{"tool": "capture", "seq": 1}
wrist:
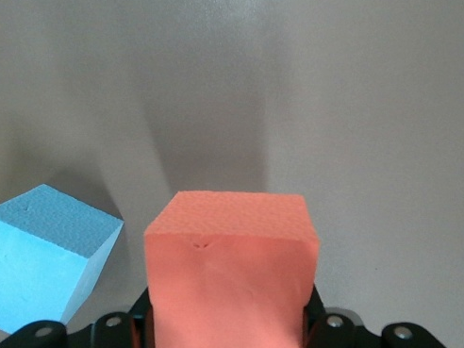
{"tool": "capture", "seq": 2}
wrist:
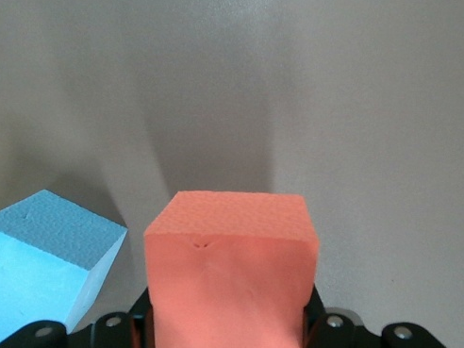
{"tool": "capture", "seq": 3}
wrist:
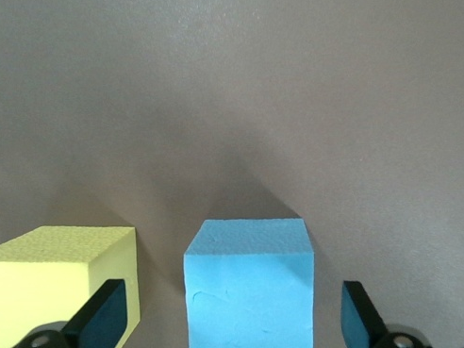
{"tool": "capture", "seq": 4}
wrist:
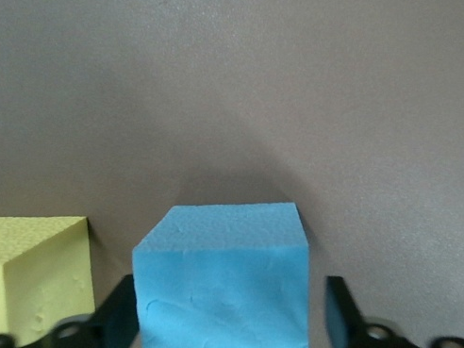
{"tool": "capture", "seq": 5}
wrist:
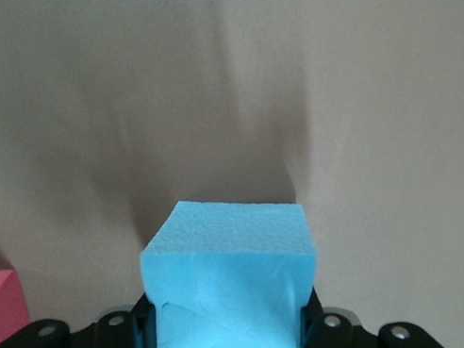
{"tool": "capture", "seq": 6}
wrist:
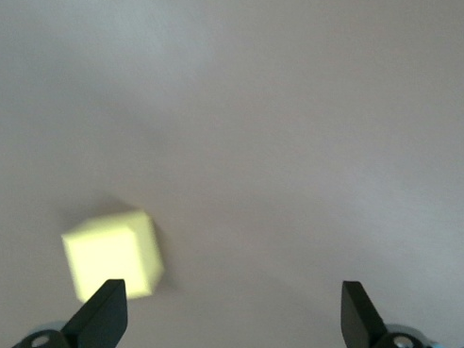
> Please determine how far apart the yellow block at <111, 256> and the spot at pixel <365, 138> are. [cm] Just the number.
27.7
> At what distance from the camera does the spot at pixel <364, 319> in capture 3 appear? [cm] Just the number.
11.8
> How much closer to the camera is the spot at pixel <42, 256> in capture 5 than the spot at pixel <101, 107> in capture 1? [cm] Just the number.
6.3
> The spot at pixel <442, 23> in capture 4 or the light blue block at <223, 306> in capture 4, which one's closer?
light blue block at <223, 306> in capture 4
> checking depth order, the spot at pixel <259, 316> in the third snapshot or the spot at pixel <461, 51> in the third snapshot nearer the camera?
spot at pixel <259, 316> in the third snapshot
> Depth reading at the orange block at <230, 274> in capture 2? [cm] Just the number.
12.4
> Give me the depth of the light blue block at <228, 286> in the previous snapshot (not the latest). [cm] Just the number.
12.4
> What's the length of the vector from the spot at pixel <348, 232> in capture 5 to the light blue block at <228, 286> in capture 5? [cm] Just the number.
8.8
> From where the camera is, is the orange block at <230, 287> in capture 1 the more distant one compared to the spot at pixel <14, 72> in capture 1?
no
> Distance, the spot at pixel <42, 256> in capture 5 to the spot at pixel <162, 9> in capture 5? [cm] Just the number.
12.6
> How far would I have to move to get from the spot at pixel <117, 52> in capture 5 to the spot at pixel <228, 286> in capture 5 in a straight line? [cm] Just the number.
10.3
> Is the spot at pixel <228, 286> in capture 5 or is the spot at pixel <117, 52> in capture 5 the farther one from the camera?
spot at pixel <117, 52> in capture 5
